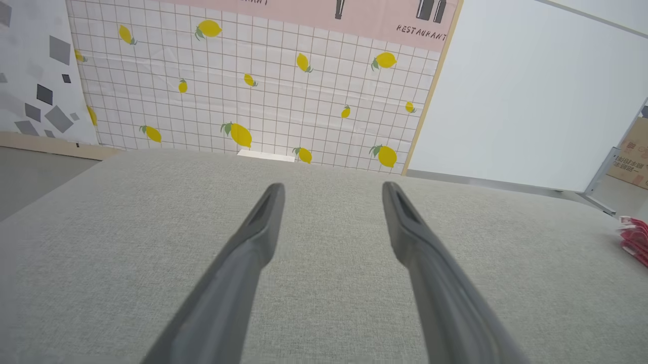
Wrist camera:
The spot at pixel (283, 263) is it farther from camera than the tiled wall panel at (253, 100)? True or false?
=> False.
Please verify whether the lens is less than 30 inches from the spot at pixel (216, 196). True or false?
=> True.
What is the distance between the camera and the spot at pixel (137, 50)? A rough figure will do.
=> 31 inches.
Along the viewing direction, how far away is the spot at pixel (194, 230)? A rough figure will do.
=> 11 inches.
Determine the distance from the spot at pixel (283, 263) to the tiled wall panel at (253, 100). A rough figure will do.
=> 30 inches.
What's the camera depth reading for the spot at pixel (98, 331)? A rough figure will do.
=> 7 inches.
